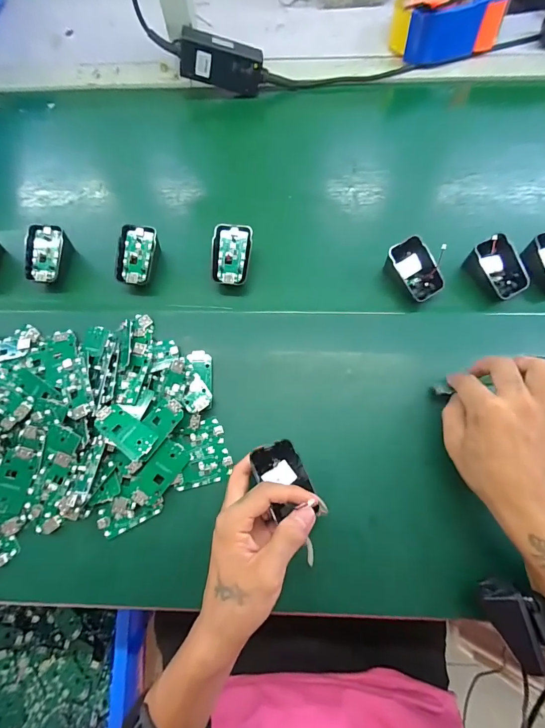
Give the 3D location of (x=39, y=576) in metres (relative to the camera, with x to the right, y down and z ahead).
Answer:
(-0.222, 0.202, 0.340)

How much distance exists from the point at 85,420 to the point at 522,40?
850 millimetres

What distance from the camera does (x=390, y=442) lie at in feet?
1.221

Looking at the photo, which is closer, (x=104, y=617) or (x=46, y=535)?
(x=46, y=535)

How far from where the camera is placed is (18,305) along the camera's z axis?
48.5cm

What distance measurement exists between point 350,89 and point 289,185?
0.583 feet

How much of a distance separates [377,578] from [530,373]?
230mm

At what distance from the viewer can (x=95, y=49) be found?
624 millimetres

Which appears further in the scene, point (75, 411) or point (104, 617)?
point (104, 617)

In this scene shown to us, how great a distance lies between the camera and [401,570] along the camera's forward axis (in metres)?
0.336

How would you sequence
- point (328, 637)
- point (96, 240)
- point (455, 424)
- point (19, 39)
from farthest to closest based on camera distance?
point (19, 39)
point (96, 240)
point (328, 637)
point (455, 424)

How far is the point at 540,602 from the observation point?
28.2 centimetres

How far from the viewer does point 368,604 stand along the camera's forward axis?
32.5cm

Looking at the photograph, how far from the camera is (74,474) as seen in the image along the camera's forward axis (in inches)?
13.72

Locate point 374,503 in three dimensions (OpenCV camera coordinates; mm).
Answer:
(102, 140, 359)

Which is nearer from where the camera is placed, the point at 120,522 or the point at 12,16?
the point at 120,522

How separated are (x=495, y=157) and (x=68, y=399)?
0.781m

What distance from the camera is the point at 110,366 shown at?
1.220 ft

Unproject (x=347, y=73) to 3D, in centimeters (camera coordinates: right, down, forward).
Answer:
(11.7, -45.4, 56.1)

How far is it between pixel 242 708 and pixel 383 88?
84.9 centimetres

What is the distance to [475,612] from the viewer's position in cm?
30.9

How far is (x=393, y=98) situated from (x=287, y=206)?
245 millimetres

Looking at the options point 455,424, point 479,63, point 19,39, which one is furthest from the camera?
point 19,39
